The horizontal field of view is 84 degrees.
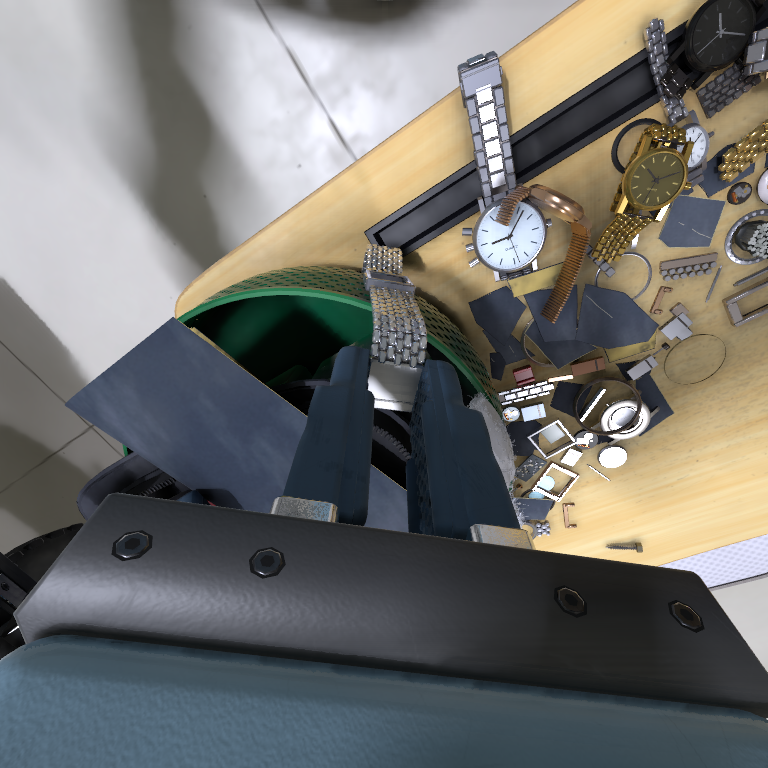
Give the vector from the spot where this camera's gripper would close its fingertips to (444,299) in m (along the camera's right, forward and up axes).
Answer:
(0.036, 0.115, 0.054)

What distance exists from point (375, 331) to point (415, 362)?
0.057 feet

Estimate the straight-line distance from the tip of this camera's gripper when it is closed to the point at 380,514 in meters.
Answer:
0.092

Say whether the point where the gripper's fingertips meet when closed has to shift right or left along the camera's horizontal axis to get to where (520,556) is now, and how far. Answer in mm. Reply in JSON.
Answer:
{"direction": "right", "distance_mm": 19}

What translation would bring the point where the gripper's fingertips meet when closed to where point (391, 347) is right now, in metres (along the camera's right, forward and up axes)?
(0.000, -0.008, 0.014)

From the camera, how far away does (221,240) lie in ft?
1.786

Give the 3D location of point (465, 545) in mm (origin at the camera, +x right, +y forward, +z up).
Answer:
(13, 67, -25)

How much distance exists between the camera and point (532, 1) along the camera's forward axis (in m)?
0.407

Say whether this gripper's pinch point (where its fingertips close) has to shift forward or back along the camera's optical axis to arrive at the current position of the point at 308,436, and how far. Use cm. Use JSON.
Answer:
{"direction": "back", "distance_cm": 5.5}

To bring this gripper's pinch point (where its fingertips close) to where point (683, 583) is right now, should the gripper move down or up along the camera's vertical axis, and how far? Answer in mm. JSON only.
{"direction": "down", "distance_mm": 30}

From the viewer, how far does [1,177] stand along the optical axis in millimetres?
539

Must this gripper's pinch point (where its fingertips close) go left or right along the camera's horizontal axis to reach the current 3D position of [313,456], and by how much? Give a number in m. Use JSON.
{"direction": "left", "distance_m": 0.018}

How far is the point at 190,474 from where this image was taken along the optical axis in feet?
0.700

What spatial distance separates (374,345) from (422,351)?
0.017m

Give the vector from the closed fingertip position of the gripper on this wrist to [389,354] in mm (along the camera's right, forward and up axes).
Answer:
(-1, -9, 11)

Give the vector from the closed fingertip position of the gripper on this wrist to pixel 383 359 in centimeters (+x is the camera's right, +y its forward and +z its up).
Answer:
(-0.3, -0.9, 1.0)

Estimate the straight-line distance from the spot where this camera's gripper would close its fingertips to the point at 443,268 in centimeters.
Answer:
13.3

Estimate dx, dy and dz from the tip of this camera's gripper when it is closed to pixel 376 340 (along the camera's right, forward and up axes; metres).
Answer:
(-0.005, -0.009, 0.016)

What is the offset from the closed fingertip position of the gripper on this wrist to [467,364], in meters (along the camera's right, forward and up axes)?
(0.041, 0.071, 0.012)
